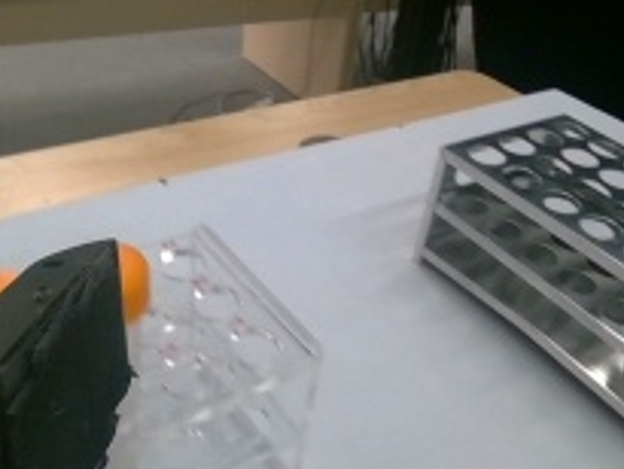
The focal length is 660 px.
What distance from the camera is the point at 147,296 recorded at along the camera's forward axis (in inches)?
6.25

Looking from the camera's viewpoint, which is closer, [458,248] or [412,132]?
[458,248]

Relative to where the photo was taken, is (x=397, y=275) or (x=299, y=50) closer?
(x=397, y=275)

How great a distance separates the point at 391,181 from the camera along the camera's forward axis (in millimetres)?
447

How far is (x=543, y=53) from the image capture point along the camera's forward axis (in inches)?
54.70

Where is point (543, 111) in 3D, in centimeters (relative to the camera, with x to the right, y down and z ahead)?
(19.9, -10.6, 57.5)

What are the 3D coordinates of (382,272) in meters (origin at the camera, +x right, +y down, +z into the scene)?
(0.039, 0.021, 0.365)

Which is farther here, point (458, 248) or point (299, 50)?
point (299, 50)

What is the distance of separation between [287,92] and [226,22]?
50.2 centimetres

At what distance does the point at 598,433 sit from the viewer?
289mm

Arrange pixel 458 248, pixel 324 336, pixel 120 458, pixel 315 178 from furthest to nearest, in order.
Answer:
pixel 315 178 → pixel 458 248 → pixel 324 336 → pixel 120 458

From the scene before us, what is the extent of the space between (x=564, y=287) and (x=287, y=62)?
6.123 ft

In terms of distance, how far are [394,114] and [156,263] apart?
1.262 ft

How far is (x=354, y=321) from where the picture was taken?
330 mm

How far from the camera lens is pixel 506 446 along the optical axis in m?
0.277

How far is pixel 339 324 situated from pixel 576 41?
117.9 cm

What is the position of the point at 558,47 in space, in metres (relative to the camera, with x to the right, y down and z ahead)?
(0.497, -0.377, 1.349)

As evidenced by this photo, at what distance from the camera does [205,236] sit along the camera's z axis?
251mm

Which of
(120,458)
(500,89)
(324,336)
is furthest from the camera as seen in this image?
(500,89)

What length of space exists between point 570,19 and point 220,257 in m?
1.268

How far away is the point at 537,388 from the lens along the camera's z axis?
1.009 ft

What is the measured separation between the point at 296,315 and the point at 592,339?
139mm

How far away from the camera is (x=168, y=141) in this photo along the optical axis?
49.5 cm
